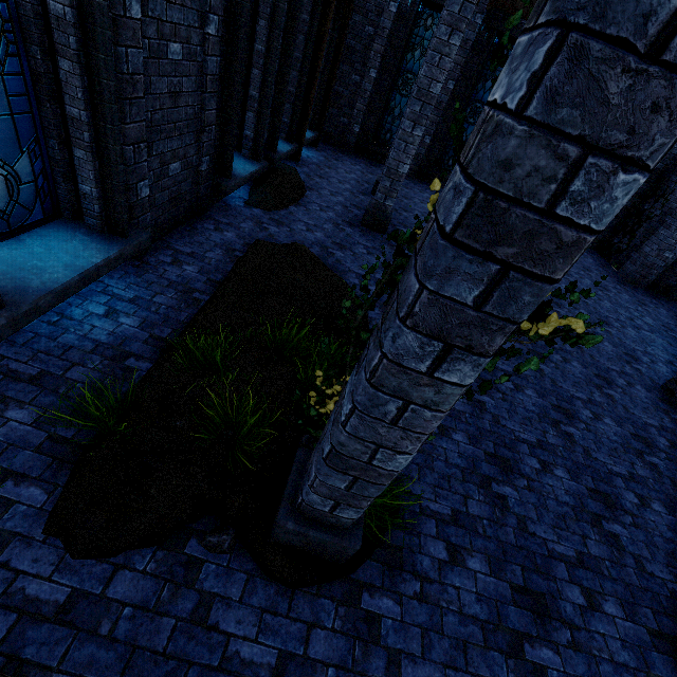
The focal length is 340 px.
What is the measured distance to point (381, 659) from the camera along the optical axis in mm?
2572

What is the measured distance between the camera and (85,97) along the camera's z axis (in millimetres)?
3383

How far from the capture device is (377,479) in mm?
2146

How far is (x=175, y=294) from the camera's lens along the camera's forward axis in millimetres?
4836

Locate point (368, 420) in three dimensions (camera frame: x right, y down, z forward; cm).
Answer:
(16, 44, 182)

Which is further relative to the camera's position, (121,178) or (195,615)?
(121,178)

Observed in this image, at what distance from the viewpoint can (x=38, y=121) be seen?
3.49m

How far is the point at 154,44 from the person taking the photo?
4102 millimetres

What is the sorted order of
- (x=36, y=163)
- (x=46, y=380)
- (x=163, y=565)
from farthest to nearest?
(x=36, y=163)
(x=46, y=380)
(x=163, y=565)

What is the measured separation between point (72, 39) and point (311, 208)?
6039 mm

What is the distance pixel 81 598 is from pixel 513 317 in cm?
323

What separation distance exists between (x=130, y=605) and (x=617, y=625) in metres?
4.39

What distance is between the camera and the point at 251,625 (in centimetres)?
248

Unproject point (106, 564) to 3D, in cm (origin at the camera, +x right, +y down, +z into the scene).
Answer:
(-171, 166, 249)

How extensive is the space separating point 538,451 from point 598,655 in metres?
2.19

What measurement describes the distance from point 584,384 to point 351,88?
13.8m

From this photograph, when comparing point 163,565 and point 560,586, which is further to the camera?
point 560,586

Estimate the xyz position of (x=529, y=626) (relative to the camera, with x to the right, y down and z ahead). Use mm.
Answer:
(1726, 2606, 3061)

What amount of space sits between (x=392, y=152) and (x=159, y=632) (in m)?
8.87

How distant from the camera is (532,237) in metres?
1.13

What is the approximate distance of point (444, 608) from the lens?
296cm

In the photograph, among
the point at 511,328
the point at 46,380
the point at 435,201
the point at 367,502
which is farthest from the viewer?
the point at 46,380

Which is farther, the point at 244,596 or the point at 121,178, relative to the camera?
the point at 121,178
